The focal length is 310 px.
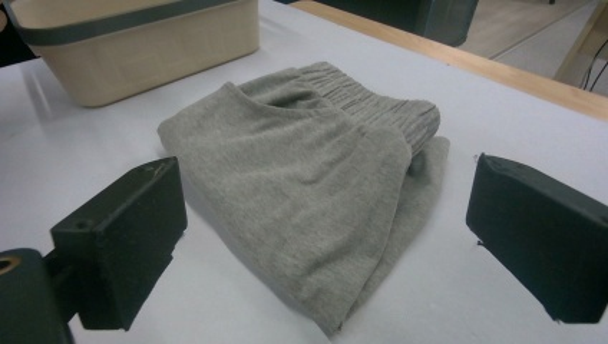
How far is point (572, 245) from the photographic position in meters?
0.061

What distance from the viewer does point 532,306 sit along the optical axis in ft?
0.610

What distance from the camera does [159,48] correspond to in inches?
13.80

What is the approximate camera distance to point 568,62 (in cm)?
131.7

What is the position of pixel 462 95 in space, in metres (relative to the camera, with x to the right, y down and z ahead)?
(0.183, -0.088, 0.357)

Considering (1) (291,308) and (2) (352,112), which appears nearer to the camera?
(1) (291,308)

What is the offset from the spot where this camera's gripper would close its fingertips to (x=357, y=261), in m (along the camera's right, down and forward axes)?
(0.025, 0.050, 0.084)

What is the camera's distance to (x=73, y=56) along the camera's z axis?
0.989 feet

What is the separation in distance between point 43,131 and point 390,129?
35.1 cm

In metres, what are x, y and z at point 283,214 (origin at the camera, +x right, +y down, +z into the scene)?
(-0.014, 0.029, 0.213)

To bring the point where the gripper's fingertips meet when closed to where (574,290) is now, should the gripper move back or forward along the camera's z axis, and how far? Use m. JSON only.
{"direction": "back", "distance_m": 0.050}

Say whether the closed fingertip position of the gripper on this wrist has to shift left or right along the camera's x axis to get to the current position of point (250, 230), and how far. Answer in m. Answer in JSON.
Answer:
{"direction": "left", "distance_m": 0.044}

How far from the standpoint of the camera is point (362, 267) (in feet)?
0.639

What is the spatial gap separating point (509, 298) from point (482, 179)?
15.9 cm

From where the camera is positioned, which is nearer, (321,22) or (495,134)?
(495,134)

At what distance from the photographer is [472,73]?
39.3 cm

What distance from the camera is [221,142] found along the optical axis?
24.8 centimetres

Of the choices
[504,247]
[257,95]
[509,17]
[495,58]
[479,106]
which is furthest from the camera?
[509,17]

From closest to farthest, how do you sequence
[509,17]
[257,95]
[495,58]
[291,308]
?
1. [291,308]
2. [257,95]
3. [495,58]
4. [509,17]

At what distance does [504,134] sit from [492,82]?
10.7cm

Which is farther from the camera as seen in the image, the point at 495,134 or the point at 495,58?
the point at 495,58

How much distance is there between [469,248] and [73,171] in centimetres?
33.4

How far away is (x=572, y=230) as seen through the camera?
6.1cm

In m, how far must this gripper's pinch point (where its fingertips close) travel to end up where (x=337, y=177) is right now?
0.119

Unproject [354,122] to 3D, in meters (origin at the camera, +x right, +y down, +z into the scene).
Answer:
(0.042, -0.040, 0.255)

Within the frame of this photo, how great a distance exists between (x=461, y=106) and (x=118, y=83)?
37.9 centimetres

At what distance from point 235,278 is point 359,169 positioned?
0.368 ft
